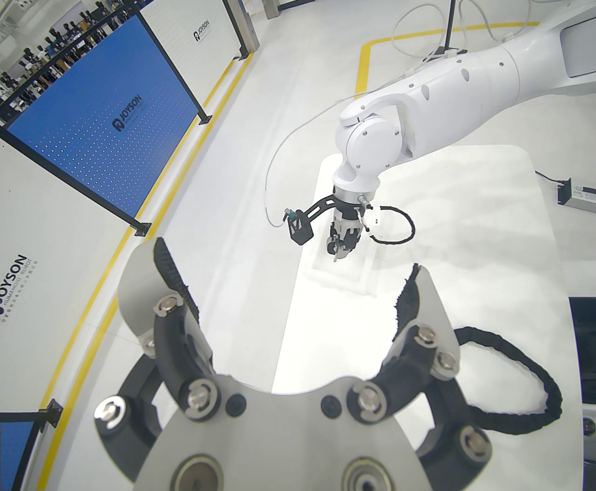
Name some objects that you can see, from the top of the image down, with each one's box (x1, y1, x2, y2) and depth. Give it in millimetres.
white partition panel: [142, 0, 240, 104]; 2364 mm
blue partition panel: [8, 16, 197, 217]; 1654 mm

